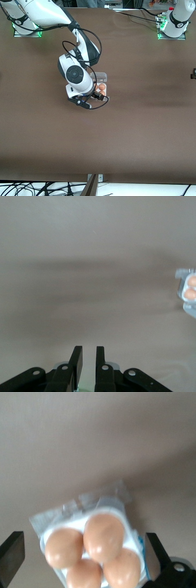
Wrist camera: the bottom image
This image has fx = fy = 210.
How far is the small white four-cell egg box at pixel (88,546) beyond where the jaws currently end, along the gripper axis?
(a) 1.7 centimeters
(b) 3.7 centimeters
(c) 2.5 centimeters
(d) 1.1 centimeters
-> (b)
